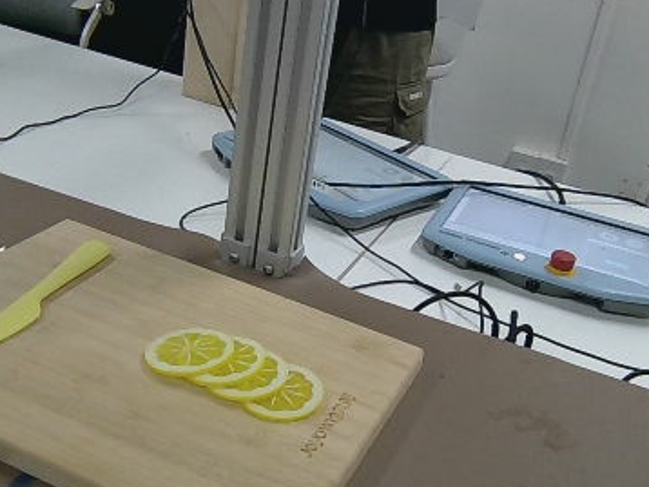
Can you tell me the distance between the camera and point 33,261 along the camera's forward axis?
25.96 inches

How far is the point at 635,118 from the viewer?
2424 millimetres

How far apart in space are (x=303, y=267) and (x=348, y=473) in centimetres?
25.0

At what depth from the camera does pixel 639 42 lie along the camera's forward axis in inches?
91.85

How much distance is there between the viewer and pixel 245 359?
566 mm

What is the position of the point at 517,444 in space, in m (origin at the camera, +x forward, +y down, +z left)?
(0.568, 0.138, -0.132)

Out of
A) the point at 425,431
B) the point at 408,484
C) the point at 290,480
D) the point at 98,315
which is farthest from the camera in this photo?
the point at 98,315

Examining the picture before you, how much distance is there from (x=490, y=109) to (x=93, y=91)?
4.937 ft

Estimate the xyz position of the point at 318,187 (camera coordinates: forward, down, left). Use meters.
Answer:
(1.093, -0.073, 0.008)

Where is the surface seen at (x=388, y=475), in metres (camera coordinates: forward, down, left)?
(0.524, 0.146, -0.040)

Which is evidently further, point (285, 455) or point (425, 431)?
point (425, 431)

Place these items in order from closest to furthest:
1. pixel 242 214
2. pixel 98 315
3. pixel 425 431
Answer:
pixel 425 431, pixel 98 315, pixel 242 214

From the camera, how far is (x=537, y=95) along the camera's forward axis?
8.218 ft

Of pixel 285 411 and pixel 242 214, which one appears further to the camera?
pixel 242 214

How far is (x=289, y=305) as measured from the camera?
0.65 m

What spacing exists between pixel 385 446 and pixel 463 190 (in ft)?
2.15

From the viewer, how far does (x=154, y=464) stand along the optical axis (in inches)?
19.03

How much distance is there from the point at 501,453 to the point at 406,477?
0.07 meters

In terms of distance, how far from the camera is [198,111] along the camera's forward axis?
137.5cm

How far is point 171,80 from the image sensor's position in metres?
1.50

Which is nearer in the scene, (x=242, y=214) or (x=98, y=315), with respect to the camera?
(x=98, y=315)

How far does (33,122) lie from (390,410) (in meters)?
0.86

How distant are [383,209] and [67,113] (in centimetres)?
53.1
